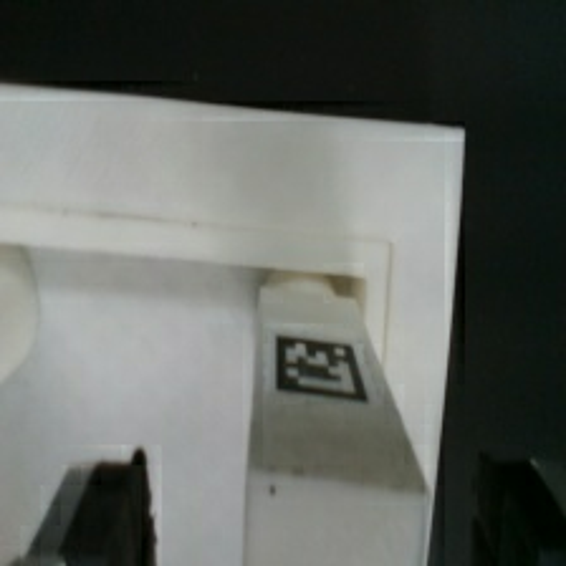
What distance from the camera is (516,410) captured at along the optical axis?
0.548 ft

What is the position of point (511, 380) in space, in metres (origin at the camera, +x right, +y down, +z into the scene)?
(0.093, 0.024, 0.165)

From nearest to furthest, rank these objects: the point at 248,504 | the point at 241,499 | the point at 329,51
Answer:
the point at 248,504
the point at 329,51
the point at 241,499

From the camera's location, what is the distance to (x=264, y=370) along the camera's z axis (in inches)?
3.61

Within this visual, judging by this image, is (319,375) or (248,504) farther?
(319,375)

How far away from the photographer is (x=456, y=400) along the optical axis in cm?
16.6

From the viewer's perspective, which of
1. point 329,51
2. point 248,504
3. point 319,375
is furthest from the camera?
point 329,51

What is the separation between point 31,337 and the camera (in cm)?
15.0

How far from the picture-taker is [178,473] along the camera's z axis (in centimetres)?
16.5

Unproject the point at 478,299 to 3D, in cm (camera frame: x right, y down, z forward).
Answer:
(7.7, 0.5, 16.0)

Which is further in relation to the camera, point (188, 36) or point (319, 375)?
point (188, 36)

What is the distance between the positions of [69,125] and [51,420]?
0.249ft

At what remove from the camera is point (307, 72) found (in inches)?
5.76

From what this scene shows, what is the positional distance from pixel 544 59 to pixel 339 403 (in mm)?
122

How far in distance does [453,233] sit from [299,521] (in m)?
0.086

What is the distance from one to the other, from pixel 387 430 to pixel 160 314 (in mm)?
104

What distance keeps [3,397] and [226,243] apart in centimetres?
10.3

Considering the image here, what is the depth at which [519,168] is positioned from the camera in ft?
0.504

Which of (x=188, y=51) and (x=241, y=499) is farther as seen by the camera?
(x=241, y=499)

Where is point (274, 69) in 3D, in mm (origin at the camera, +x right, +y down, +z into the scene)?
(-5, -43, 146)

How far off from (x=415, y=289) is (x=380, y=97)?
4.5 centimetres

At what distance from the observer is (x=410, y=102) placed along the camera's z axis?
14.9 centimetres

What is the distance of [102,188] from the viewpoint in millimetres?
123
